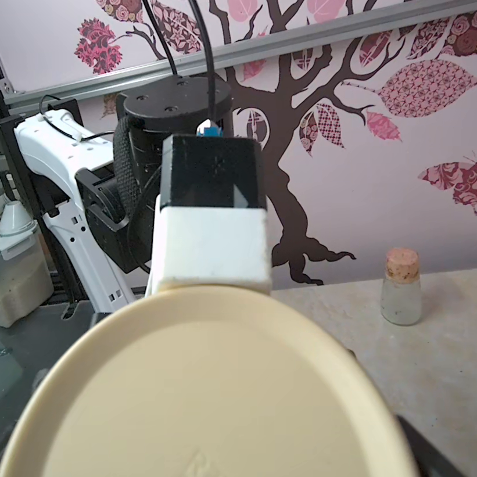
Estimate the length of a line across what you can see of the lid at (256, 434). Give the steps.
Physical span ≈ 7.4 cm
Opposite edges: (12, 434), (402, 434)
Span in pixels = 402 − 12 = 390 px
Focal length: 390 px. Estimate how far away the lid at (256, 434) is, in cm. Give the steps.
Distance from the camera = focal length × physical span / span in pixels = 390 × 7.4 / 390 = 7.4 cm
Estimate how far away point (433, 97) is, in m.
0.668
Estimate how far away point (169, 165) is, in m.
0.119
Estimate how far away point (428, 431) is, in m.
0.502
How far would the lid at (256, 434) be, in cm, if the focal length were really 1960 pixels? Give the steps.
Distance from the camera = focal length × physical span / span in pixels = 1960 × 7.4 / 390 = 37.2 cm
